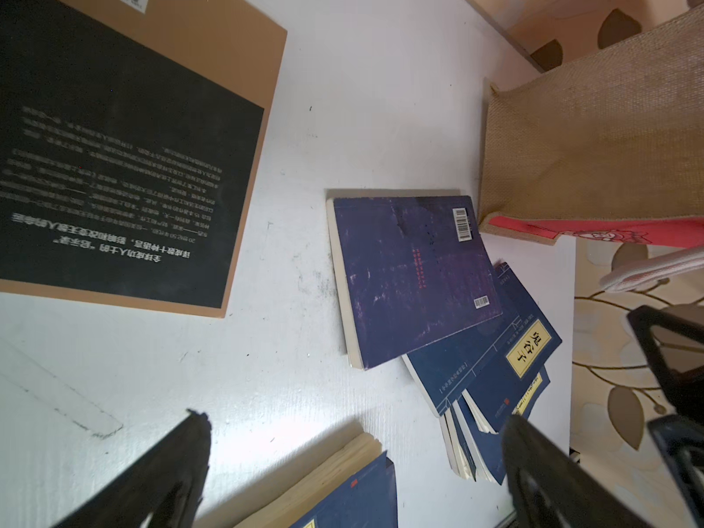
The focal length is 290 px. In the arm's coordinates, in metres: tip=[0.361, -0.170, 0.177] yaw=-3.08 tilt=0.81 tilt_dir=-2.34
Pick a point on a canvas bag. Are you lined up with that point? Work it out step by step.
Canvas bag: at (632, 145)
Going straight down, the gripper lands at: (226, 343)
Gap right in the picture ~ 0.335 m
Gap up in the picture ~ 0.169 m
Picture right, in the arm's axes = (cos(yaw), sin(yaw)) = (cos(-3.08), sin(-3.08)) = (-0.998, -0.062)
Picture up, in the arm's axes = (-sin(yaw), cos(yaw)) = (0.062, -0.998)
Move = gap right * picture right + gap up * picture up = 0.335 * (-0.998, -0.062) + 0.169 * (0.062, -0.998) = (-0.324, -0.189) m
Target = tip + move = (0.361, -0.170) + (-0.324, -0.189) = (0.037, -0.359) m
Length of the move = sqrt((-0.324)**2 + (-0.189)**2) = 0.375 m
Lined up (within 0.02 m)? 0.375 >= 0.02, so no
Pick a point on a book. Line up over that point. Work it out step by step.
Book: at (415, 273)
Going straight down, the gripper lands at: (226, 343)
Gap right in the picture ~ 0.171 m
Gap up in the picture ~ 0.050 m
Picture right, in the arm's axes = (cos(yaw), sin(yaw)) = (cos(-3.08), sin(-3.08)) = (-0.998, -0.062)
Picture up, in the arm's axes = (-sin(yaw), cos(yaw)) = (0.062, -0.998)
Move = gap right * picture right + gap up * picture up = 0.171 * (-0.998, -0.062) + 0.050 * (0.062, -0.998) = (-0.168, -0.061) m
Target = tip + move = (0.361, -0.170) + (-0.168, -0.061) = (0.193, -0.231) m
Length of the move = sqrt((-0.168)**2 + (-0.061)**2) = 0.179 m
Lined up before the move (within 0.02 m)? 0.179 >= 0.02, so no
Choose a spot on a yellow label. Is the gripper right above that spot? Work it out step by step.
Yellow label: at (535, 338)
Going straight down, the gripper lands at: (226, 343)
Gap right in the picture ~ 0.385 m
Gap up in the picture ~ -0.033 m
Picture right, in the arm's axes = (cos(yaw), sin(yaw)) = (cos(-3.08), sin(-3.08)) = (-0.998, -0.062)
Picture up, in the arm's axes = (-sin(yaw), cos(yaw)) = (0.062, -0.998)
Move = gap right * picture right + gap up * picture up = 0.385 * (-0.998, -0.062) + (-0.033) * (0.062, -0.998) = (-0.386, 0.009) m
Target = tip + move = (0.361, -0.170) + (-0.386, 0.009) = (-0.025, -0.161) m
Length of the move = sqrt((-0.386)**2 + 0.009**2) = 0.386 m
Lined up (within 0.02 m)? 0.386 >= 0.02, so no
